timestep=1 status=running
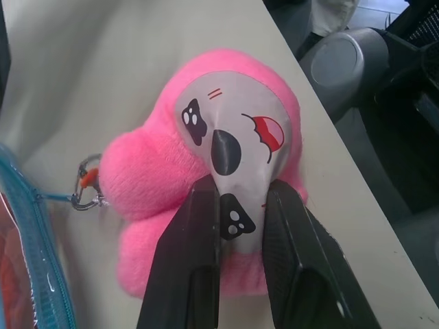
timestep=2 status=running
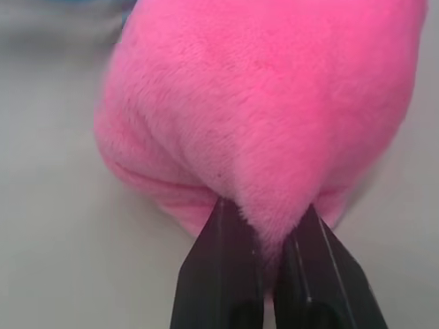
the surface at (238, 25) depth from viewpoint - 7.4 cm
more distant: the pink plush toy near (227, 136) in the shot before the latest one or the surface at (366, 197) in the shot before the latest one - the surface at (366, 197) in the shot before the latest one
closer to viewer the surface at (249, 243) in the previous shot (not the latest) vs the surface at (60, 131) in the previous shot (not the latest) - the surface at (249, 243) in the previous shot (not the latest)
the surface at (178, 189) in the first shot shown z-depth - 9.6 cm
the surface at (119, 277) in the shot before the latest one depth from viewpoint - 10.3 cm
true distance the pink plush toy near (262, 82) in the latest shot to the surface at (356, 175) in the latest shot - 5.0 cm
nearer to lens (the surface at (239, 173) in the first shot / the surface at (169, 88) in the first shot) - the surface at (239, 173) in the first shot
